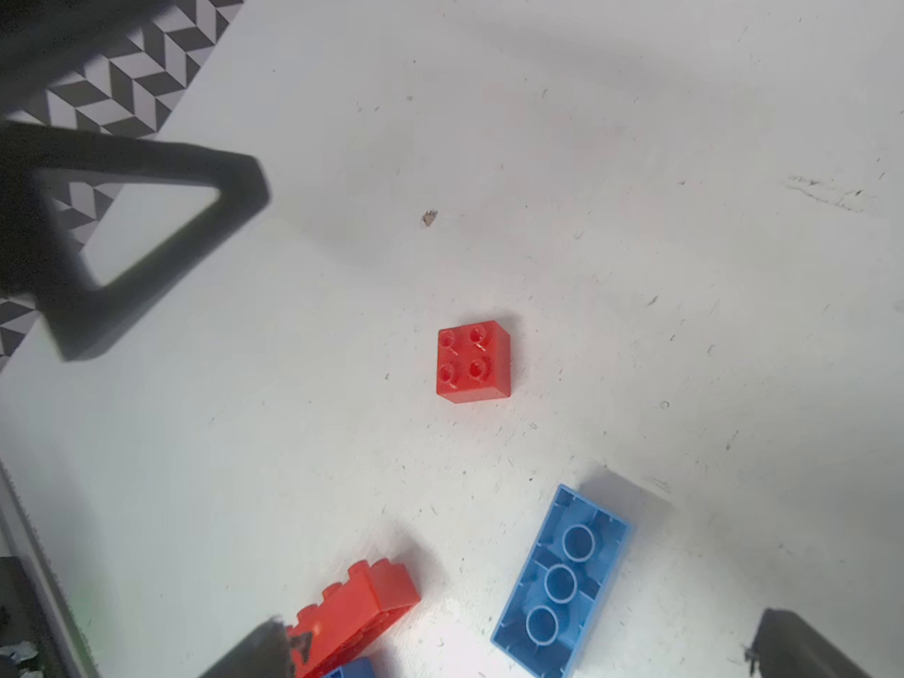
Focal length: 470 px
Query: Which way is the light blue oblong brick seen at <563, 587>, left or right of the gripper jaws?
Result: Right.
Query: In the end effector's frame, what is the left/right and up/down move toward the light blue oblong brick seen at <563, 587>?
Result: 0.9 inches right, 2.7 inches down.
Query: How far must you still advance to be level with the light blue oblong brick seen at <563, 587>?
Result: About 2.7 inches.
